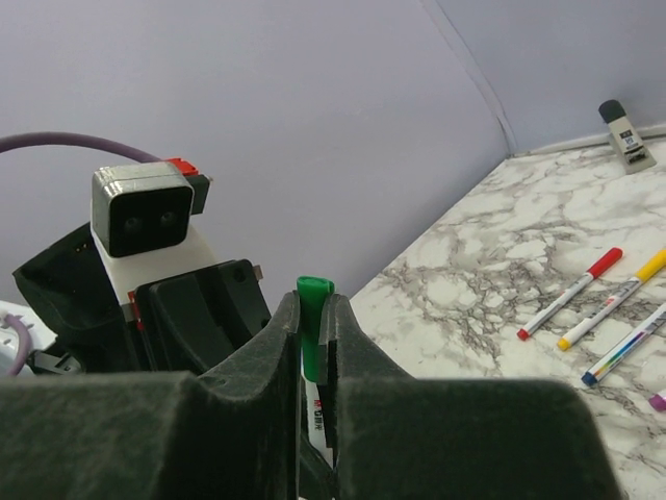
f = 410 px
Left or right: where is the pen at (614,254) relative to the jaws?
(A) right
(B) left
(A)
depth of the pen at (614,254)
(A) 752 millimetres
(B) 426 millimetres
(B)
